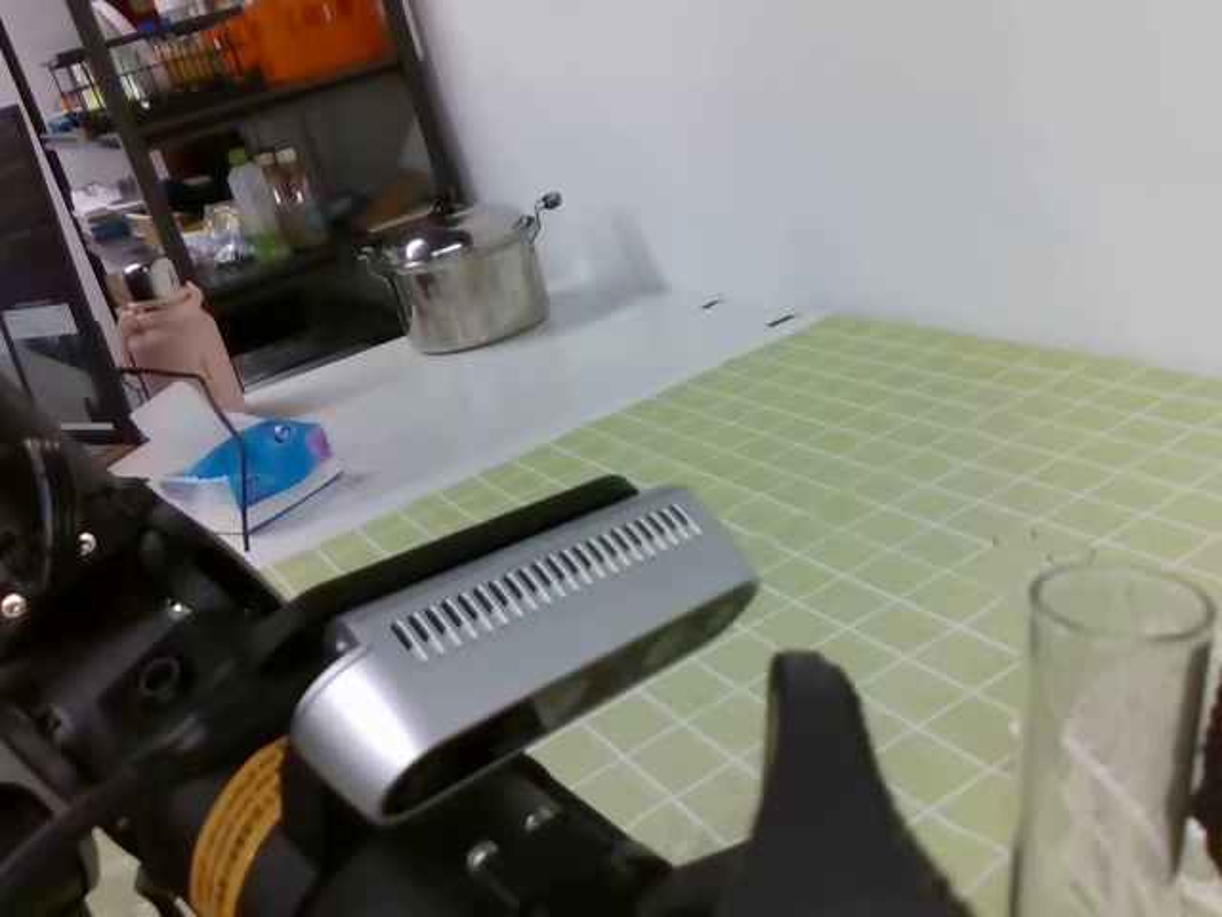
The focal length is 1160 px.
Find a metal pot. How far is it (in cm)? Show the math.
Position in the image: (464, 276)
Edges: (458, 208), (475, 347)
Size in pixels = √((475 − 458)² + (347 − 208)²) = 140 px
Actual size ≈ 18.1 cm
Depth = focal length × actual size / size in pixels = 1160 × 18.1 / 140 = 150.0 cm
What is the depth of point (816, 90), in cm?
113.0
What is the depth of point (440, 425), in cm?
121.0
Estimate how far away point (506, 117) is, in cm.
174.3
